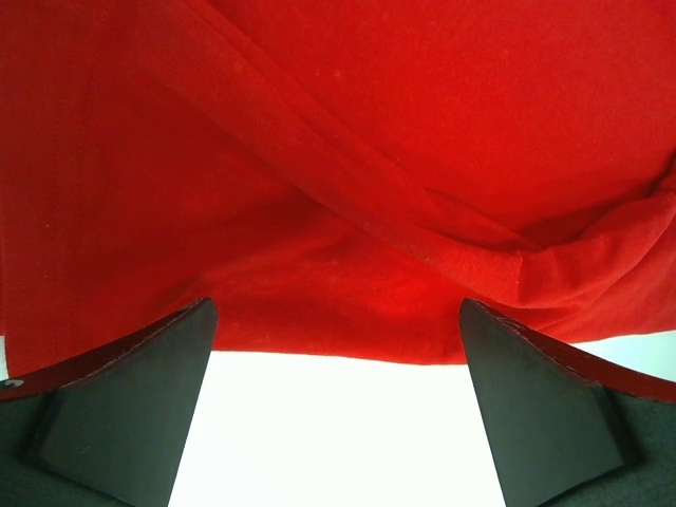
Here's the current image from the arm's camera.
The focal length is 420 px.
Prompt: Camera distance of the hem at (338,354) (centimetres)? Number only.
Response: 19.5

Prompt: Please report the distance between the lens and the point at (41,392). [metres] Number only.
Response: 0.068

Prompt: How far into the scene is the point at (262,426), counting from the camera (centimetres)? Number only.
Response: 19.8

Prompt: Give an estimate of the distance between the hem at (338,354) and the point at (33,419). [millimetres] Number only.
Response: 142

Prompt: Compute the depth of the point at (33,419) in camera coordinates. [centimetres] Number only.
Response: 6.3

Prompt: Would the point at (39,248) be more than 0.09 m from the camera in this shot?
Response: Yes.

